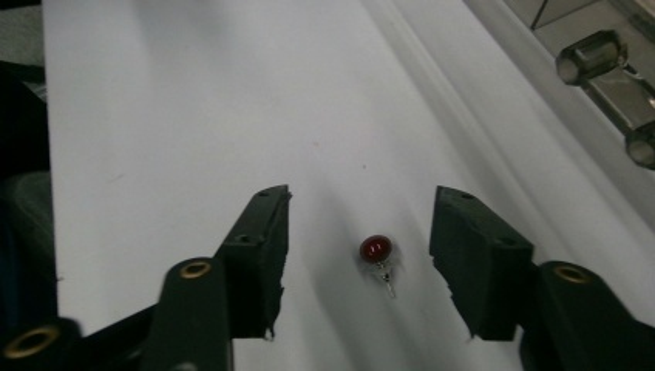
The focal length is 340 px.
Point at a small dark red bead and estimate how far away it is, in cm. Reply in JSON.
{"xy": [376, 245], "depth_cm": 11.3}
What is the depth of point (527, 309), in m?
0.067
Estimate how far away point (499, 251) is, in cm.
6.6
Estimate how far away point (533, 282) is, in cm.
6.6
